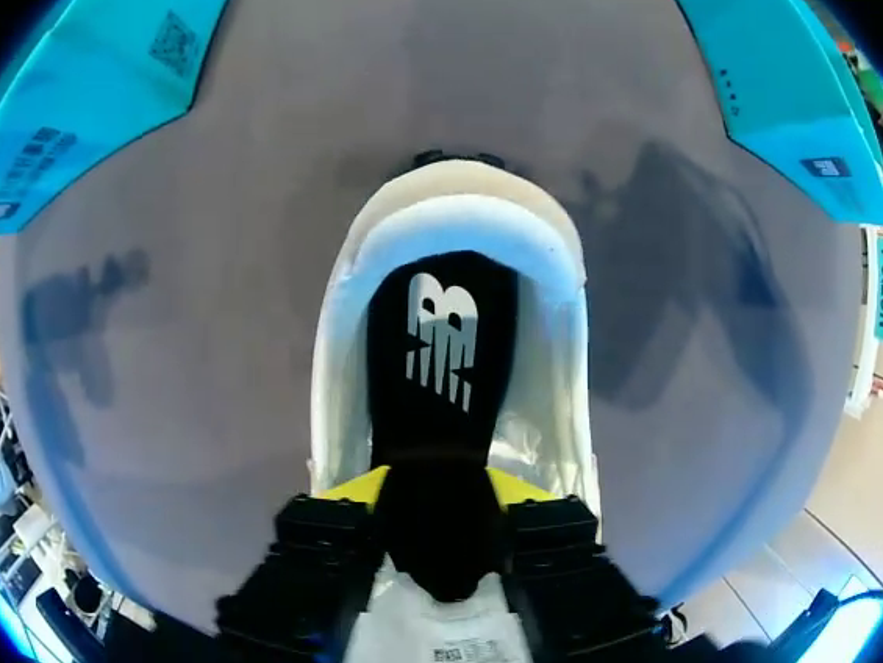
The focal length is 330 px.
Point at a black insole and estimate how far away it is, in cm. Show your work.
Pixel: (443, 315)
Opposite edges: (372, 426), (493, 426)
Size in pixels = 493 - 372 = 121 px
True size ≈ 5.2 cm
Distance from the camera = focal length · true size / size in pixels = 330 · 5.2 / 121 = 14.2 cm
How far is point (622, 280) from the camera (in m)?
0.17
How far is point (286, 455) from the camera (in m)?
0.19
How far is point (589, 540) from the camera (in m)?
0.07
